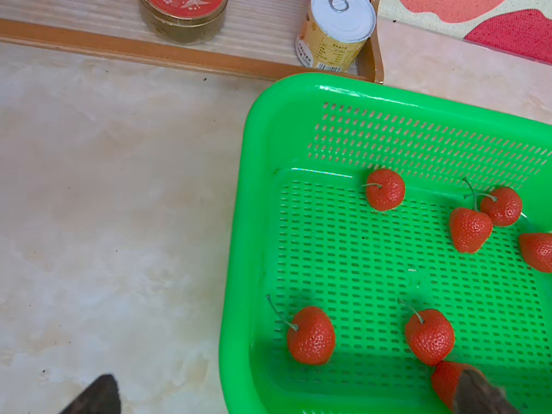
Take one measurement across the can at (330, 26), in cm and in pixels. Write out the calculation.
Physical size ≈ 6.8 cm
Endpoints: (305, 18), (367, 39)
Size in pixels = sqrt((367 - 305)^2 + (39 - 18)^2) = 65 px
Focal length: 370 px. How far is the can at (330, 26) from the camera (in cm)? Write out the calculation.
Depth = focal length * physical size / size in pixels = 370 * 6.8 / 65 = 38.7 cm
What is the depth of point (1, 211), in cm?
29.7
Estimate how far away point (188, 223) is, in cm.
32.9
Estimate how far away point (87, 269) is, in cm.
29.4
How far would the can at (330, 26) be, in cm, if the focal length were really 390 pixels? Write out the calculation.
Depth = focal length * physical size / size in pixels = 390 * 6.8 / 65 = 40.8 cm
